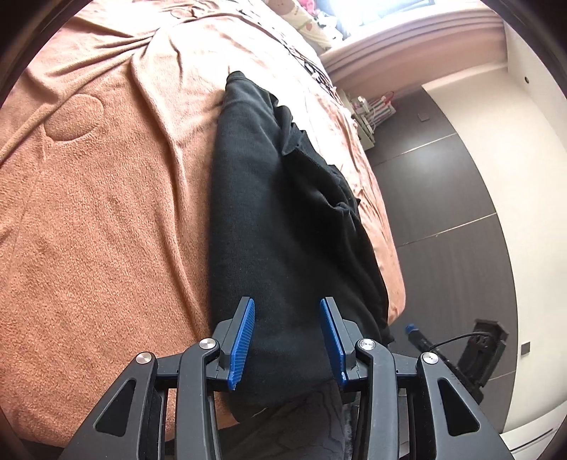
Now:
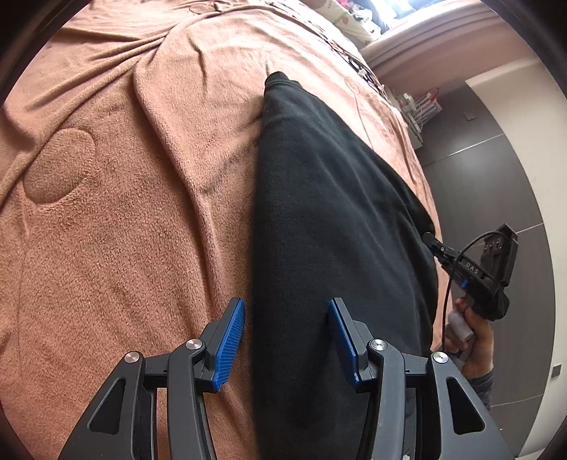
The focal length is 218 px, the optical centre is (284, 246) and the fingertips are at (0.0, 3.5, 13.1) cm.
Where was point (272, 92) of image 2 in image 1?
[232, 84]
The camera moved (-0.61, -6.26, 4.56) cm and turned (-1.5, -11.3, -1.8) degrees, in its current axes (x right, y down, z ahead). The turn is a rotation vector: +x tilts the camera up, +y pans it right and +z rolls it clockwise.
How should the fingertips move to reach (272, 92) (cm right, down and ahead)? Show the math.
Same point in image 1: (232, 84)
Lens distortion: too large to triangulate
Depth ≈ 17.6 cm
Right of the camera ≈ -1.2 cm
Down from the camera ≈ -15.2 cm
Offset = (right, down, depth) − fingertips = (-1.2, -15.2, 17.6) − (0.0, 3.5, 13.1) = (-1.2, -18.7, 4.5) cm
Between the fingers? no
